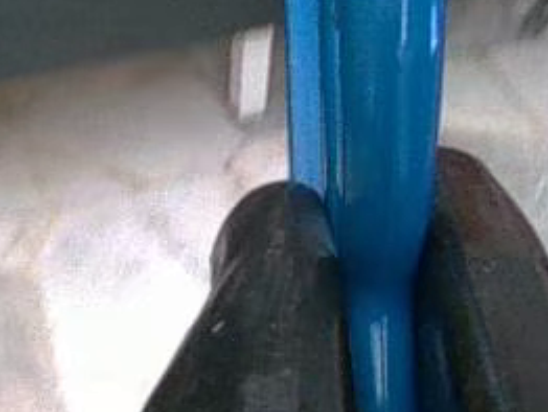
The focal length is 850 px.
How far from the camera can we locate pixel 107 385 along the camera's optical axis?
2.832 ft

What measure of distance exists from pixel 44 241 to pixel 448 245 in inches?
37.51

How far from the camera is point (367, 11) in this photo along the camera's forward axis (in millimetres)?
71

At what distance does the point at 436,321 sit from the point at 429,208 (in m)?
0.010

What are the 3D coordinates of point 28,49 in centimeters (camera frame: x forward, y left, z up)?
(81.8, 23.8, 15.0)

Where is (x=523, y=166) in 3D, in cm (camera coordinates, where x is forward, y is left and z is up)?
(109.8, -31.9, 5.0)

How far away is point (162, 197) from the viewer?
40.76 inches

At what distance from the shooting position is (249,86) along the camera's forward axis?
1075mm

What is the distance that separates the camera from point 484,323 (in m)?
0.065

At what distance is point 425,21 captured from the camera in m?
0.072

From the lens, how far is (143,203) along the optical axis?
1.029 m

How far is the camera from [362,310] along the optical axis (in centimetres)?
7.7

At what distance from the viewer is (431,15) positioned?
0.072m

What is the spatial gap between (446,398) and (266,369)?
1.5cm

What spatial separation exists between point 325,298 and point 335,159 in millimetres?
13

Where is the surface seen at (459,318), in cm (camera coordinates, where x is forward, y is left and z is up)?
(6.7, -1.5, -0.9)

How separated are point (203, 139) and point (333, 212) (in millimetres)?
1035
